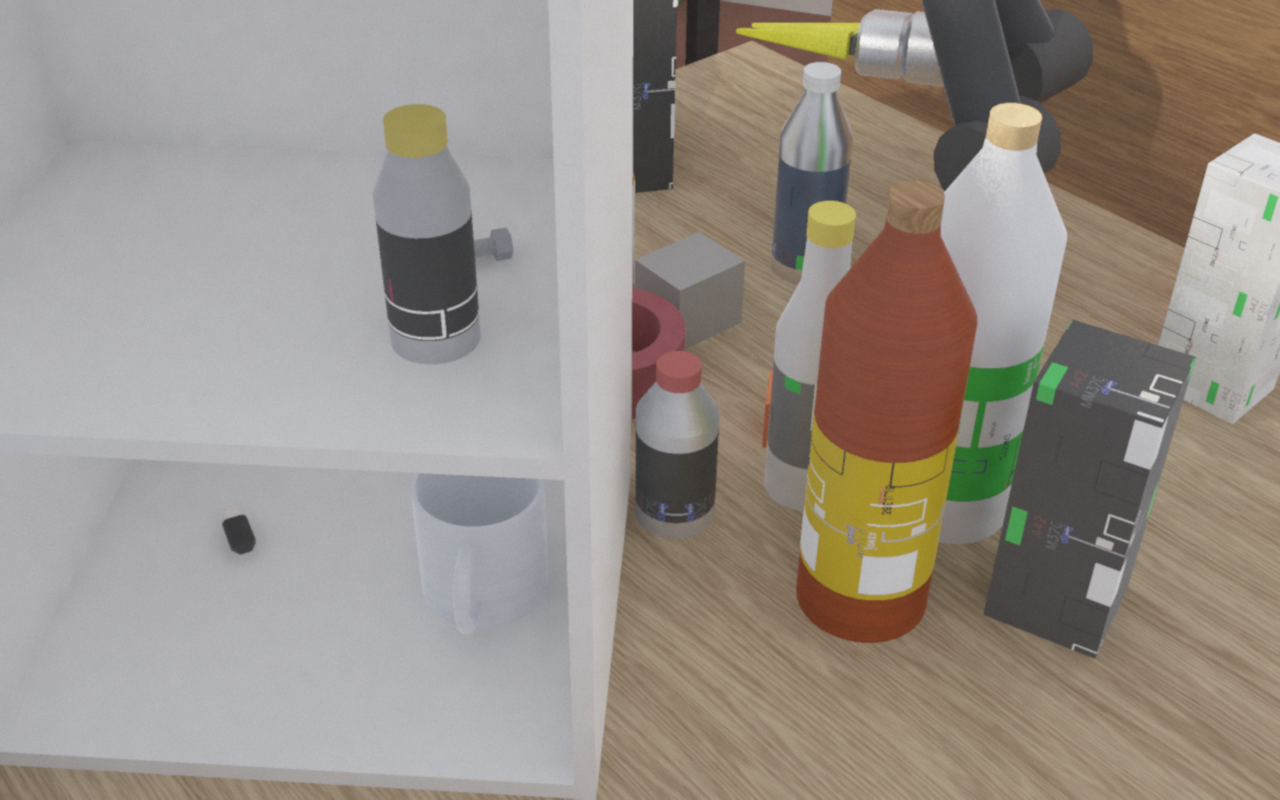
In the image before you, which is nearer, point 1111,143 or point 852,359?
point 852,359

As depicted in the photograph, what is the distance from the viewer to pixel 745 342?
1230 millimetres

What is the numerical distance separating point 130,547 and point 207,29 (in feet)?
1.171

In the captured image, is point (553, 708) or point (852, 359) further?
point (553, 708)

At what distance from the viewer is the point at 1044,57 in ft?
4.189

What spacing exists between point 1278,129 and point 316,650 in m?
1.007

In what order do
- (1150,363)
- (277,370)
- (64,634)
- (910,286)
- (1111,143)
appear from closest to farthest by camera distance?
(277,370) → (910,286) → (1150,363) → (64,634) → (1111,143)

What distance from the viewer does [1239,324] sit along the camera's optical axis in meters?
1.106

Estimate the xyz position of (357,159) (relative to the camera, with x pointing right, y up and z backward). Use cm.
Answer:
(-17.8, 15.2, -93.7)

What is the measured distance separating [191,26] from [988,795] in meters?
0.663

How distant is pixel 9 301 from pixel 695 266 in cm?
55.9

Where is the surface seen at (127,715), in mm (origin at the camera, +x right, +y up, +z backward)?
(-312, -192, -902)

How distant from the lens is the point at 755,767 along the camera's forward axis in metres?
0.890

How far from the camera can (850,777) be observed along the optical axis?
2.904ft

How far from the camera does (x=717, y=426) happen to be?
100.7cm

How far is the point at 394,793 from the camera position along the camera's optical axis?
874 millimetres

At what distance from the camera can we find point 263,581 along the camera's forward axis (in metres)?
0.992
